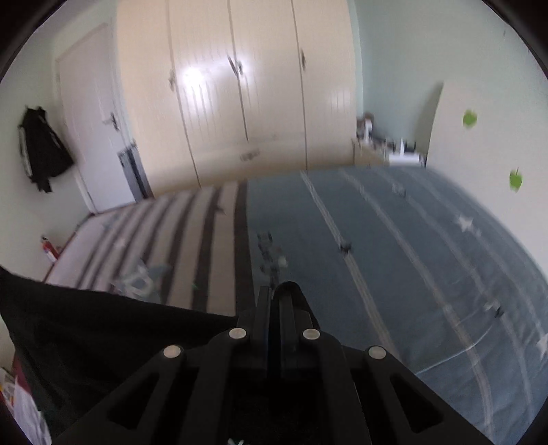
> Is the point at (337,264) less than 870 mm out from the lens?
yes
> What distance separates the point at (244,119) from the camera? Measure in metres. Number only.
1.179
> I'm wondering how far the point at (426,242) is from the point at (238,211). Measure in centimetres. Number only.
58.7
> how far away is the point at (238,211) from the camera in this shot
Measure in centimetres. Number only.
67.5
